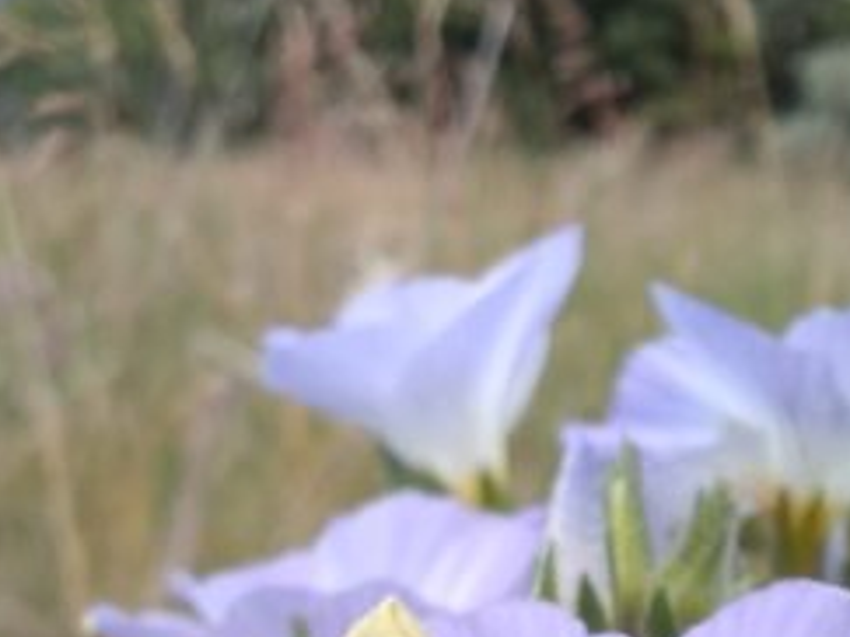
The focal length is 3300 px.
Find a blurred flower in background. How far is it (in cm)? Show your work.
Location: (435, 358)
Edge pixels: (274, 393), (568, 295)
Size in the image = sqrt((568 - 274)**2 + (393 - 295)**2) = 310 px
True size ~ 2.2 cm
Distance = focal length * true size / size in the image = 3300 * 2.2 / 310 = 23.4 cm
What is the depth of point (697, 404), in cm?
22.3
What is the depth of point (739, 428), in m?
0.224
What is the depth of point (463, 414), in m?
0.237
